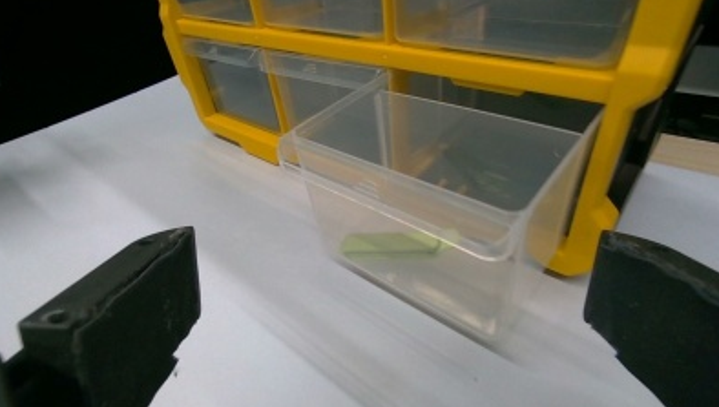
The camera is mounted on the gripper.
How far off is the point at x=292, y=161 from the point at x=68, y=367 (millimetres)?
Somewhere around 140 mm.
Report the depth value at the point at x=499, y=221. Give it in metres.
0.131 m or so.
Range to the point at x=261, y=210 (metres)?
0.319 m.
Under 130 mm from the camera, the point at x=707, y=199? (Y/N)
N
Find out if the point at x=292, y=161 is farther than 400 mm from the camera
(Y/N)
N
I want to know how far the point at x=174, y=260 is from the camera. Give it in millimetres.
Around 80 mm.
